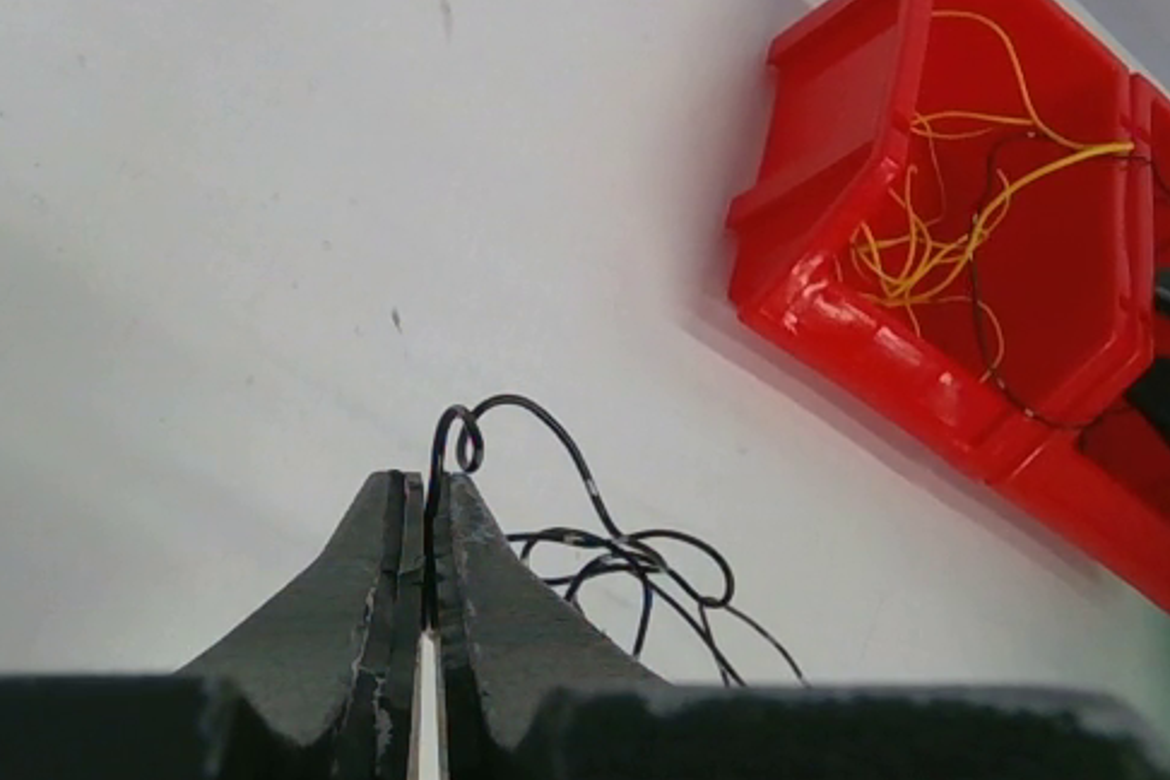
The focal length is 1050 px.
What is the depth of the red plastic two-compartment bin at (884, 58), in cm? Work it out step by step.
Real size ≈ 18.1 cm
Edge pixels: (772, 43), (1133, 376)
Size in pixels = √((1133 - 772)² + (376 - 43)²) = 491 px
Distance from the camera = focal length · real size / size in pixels = 1050 · 18.1 / 491 = 38.7 cm
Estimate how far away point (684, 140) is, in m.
0.393
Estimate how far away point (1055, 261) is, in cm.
38.4
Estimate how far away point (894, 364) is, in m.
0.349
